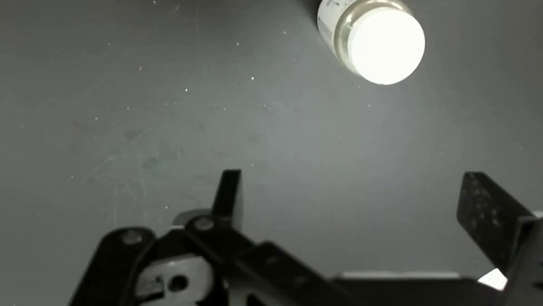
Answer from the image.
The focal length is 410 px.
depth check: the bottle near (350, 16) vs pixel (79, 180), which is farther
That's pixel (79, 180).
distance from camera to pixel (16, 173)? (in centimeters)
It's 36.9 centimeters away.
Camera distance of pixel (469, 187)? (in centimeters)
Roughly 15.1 centimeters from the viewpoint.
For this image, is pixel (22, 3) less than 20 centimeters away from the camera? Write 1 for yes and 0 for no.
0
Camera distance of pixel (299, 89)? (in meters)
Roughly 0.344 meters from the viewpoint.
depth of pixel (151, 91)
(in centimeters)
33.9 centimeters or so.
